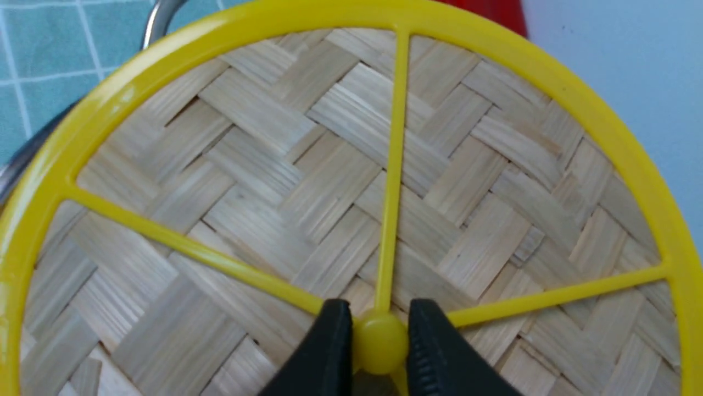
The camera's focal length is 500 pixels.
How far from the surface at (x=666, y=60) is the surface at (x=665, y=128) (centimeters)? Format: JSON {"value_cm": 3.6}
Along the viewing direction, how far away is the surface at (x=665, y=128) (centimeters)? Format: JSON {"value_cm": 27.2}
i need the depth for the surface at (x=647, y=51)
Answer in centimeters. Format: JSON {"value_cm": 26.8}
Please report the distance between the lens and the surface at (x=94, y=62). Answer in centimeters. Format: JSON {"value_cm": 30.5}
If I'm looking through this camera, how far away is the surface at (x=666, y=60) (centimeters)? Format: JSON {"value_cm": 26.0}
